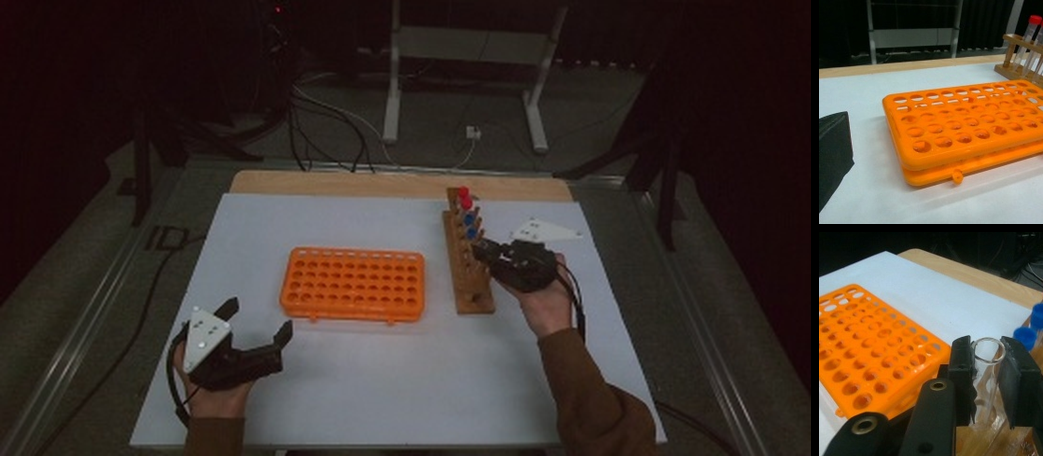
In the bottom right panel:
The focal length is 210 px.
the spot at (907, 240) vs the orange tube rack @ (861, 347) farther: the spot at (907, 240)
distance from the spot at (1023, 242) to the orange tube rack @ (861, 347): 1.714 meters
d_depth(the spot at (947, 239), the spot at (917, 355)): 1.235 meters
